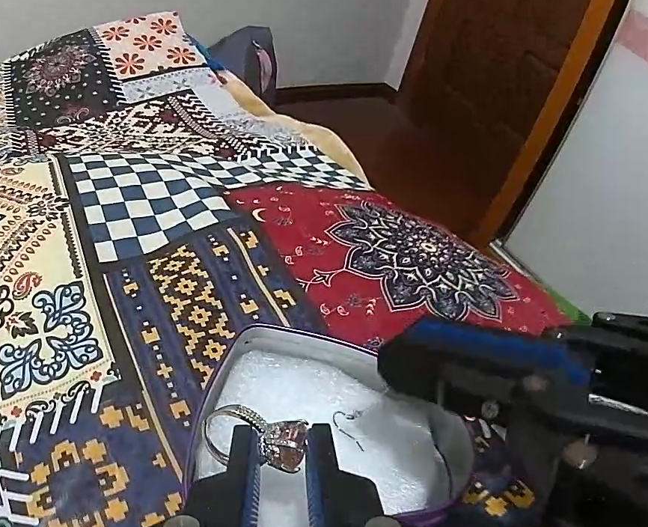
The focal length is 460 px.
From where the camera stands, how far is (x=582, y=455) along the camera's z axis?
0.071 metres

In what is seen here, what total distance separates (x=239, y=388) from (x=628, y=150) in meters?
1.097

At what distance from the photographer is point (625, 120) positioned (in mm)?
874

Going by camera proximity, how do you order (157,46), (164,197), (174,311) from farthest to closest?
1. (157,46)
2. (164,197)
3. (174,311)

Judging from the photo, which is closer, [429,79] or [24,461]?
[24,461]

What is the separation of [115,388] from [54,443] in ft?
0.116

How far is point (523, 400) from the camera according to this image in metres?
0.095

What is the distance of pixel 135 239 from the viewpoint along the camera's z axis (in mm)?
239

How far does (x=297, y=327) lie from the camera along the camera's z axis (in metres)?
0.214

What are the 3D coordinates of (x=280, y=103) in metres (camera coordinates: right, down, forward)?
(-0.172, -0.672, 1.843)

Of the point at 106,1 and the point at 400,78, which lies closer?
the point at 106,1

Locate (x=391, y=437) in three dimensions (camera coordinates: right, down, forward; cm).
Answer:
(2.6, 6.4, 16.1)

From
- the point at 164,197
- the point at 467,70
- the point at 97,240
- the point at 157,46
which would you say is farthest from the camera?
the point at 467,70

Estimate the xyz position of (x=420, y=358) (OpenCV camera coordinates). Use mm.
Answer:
(26, 25, 122)

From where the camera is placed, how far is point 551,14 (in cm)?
138.3

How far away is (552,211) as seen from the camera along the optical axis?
3.619 ft

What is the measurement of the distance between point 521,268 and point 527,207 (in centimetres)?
17.3

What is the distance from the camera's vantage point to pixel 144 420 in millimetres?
165

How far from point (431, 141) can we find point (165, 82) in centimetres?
162.5

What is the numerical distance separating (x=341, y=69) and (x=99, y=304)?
6.394ft

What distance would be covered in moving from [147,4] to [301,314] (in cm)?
135.7

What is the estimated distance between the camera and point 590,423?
3.14 inches

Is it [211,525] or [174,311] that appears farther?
[174,311]
